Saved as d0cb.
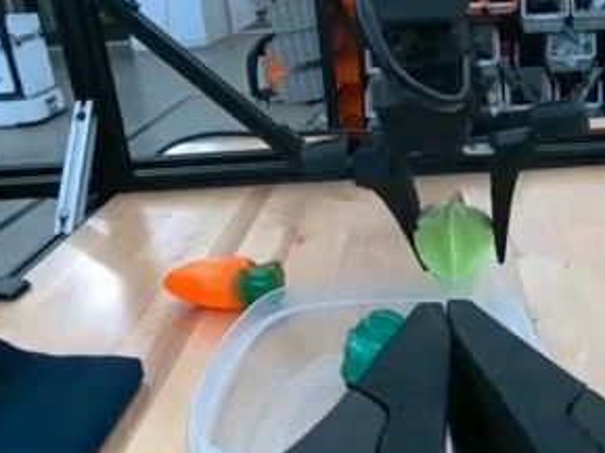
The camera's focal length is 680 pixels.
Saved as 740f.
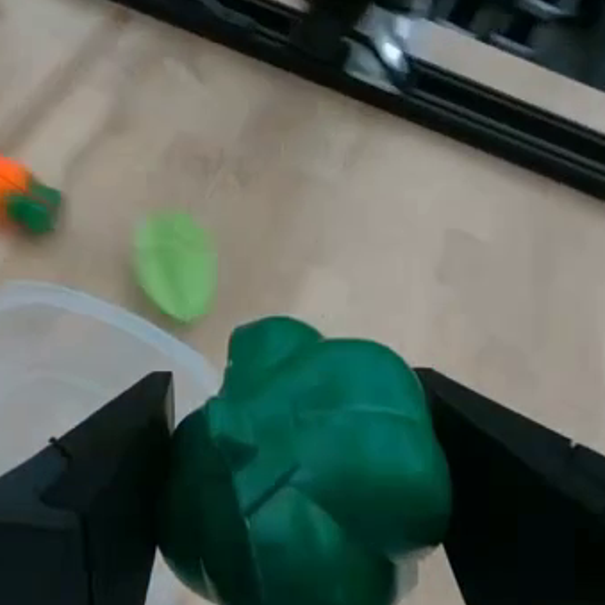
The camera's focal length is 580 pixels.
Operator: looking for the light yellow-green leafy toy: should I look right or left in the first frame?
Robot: Right
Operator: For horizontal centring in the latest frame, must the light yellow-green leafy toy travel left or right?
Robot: Right
